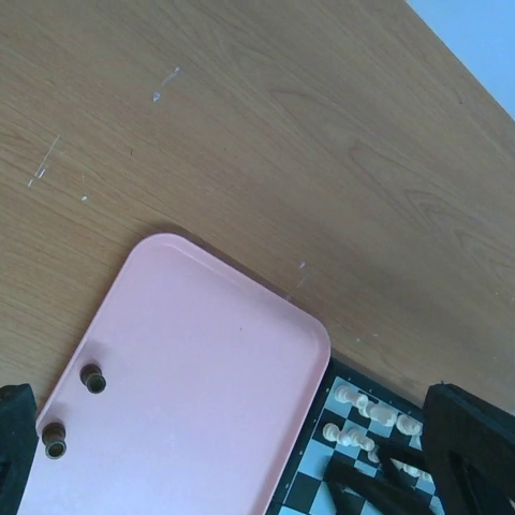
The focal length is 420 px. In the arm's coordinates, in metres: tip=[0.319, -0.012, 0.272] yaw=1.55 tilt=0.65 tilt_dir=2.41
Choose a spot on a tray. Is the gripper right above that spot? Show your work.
Tray: at (209, 365)
Spot straight below the gripper: (84, 316)
Offset right in the image ≈ 0.105 m
Offset up in the image ≈ -0.046 m
Image right, in the arm's axes = (cos(yaw), sin(yaw)) = (cos(1.55), sin(1.55)) = (0.021, 1.000)
Image up, in the arm's axes = (-sin(yaw), cos(yaw)) = (-1.000, 0.021)
Move = offset right · image right + offset up · image up = 0.105 · (0.021, 1.000) + (-0.046) · (-1.000, 0.021) = (0.048, 0.104) m
Goal = tip + move = (0.319, -0.012) + (0.048, 0.104) = (0.367, 0.092) m
Length of the move = √(0.048² + 0.104²) = 0.115 m
Lined up (within 0.02 m)? 0.115 ≥ 0.02, so no
